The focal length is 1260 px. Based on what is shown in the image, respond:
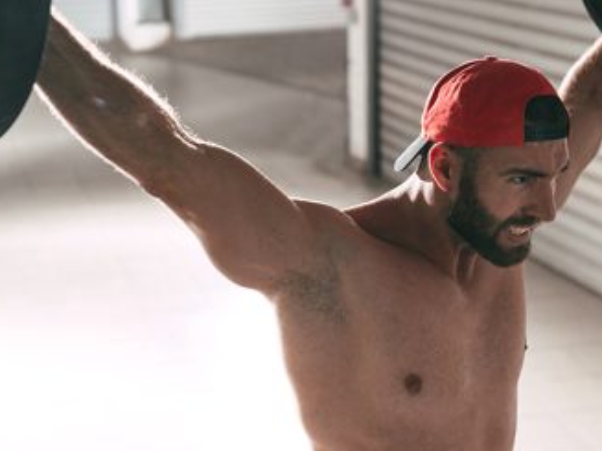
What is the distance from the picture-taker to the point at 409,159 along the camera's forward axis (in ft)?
6.83

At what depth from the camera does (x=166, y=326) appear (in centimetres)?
571

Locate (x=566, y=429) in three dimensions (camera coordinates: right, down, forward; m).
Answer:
(0.95, 0.74, 4.57)

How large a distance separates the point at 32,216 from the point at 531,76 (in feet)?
19.7

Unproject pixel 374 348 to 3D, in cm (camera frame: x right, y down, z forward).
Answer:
(12, 20, 204)

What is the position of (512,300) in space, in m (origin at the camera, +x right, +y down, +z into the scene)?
(0.37, 0.13, 2.24)

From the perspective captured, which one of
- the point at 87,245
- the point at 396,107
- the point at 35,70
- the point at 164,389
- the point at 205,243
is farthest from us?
the point at 396,107

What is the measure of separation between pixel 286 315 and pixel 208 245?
0.66 ft

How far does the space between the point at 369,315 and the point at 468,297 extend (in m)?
0.21

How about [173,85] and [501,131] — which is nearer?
[501,131]

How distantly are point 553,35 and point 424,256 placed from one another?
437 centimetres

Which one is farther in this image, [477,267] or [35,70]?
[477,267]

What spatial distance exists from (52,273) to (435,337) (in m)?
4.68

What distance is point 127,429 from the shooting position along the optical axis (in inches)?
182

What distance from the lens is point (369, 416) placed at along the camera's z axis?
6.76 feet

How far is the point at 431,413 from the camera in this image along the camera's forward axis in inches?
82.3

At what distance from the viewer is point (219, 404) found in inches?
190

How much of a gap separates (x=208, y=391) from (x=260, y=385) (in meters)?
0.21

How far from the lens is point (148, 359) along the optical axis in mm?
5305

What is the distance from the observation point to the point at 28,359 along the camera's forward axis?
531 cm

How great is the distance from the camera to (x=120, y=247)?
6.96 meters

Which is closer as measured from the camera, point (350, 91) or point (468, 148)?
point (468, 148)

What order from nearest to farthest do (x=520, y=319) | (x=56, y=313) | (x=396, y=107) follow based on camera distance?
(x=520, y=319)
(x=56, y=313)
(x=396, y=107)
